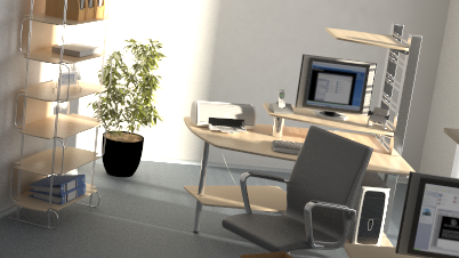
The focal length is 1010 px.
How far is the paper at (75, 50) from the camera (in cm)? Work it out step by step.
Edges: (51, 47), (98, 53)
True size ≈ 32.1 cm
Size in the image = √((98 - 51)² + (53 - 47)²) = 47 px
Distance = focal length · true size / size in the image = 1010 · 32.1 / 47 = 689.8 cm
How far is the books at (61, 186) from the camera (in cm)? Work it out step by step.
Edges: (30, 186), (85, 184)
True size ≈ 38.2 cm
Size in the image = √((85 - 30)² + (186 - 184)²) = 55 px
Distance = focal length · true size / size in the image = 1010 · 38.2 / 55 = 701.5 cm
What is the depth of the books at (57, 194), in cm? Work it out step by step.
Edges: (29, 195), (85, 193)
True size ≈ 39.0 cm
Size in the image = √((85 - 29)² + (195 - 193)²) = 56 px
Distance = focal length · true size / size in the image = 1010 · 39.0 / 56 = 703.4 cm
